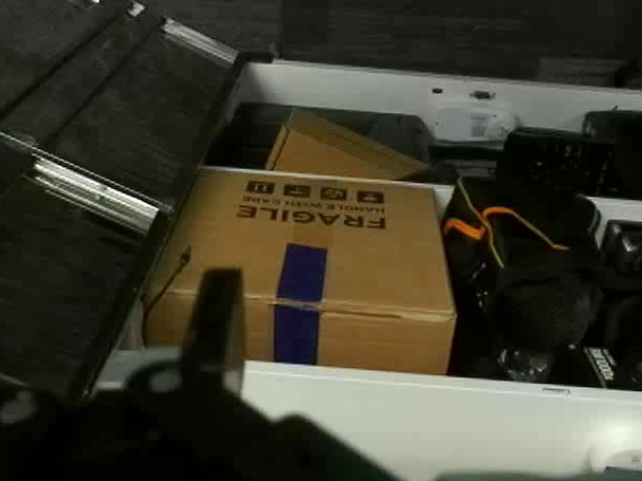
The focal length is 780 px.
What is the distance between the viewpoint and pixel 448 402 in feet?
2.451

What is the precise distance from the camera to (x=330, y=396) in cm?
75.8

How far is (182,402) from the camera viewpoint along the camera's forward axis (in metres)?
0.108

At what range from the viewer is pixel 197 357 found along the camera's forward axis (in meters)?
0.122

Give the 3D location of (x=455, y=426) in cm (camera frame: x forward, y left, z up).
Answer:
(75.8, -13.2, -18.4)

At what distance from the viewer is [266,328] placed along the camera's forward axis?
2.735 ft

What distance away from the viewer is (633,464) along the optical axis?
749mm

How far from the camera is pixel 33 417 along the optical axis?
104mm

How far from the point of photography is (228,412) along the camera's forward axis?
0.340 feet

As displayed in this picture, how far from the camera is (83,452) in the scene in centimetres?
10.8
